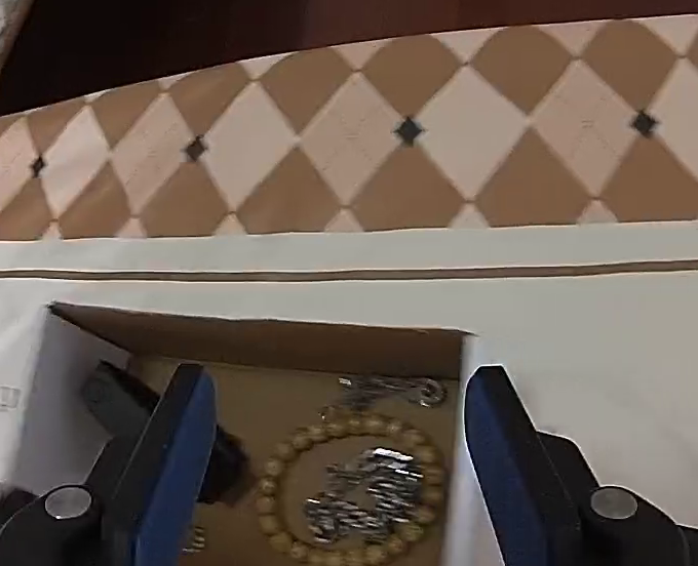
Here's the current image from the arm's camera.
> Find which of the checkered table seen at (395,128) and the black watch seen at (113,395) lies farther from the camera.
The checkered table is more distant.
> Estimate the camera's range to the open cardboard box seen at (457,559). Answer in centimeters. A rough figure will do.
18 centimetres or so.
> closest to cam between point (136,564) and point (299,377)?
Point (136,564) sits closer.
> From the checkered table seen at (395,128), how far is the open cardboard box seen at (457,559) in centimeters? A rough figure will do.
Looks like 22 centimetres.
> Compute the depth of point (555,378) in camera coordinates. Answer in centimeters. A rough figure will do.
Somewhere near 26 centimetres.
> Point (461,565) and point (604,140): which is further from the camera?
The more distant is point (604,140).
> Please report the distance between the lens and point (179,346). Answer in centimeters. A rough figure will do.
About 28 centimetres from the camera.
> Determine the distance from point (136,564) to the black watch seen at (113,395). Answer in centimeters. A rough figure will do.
My estimate is 19 centimetres.
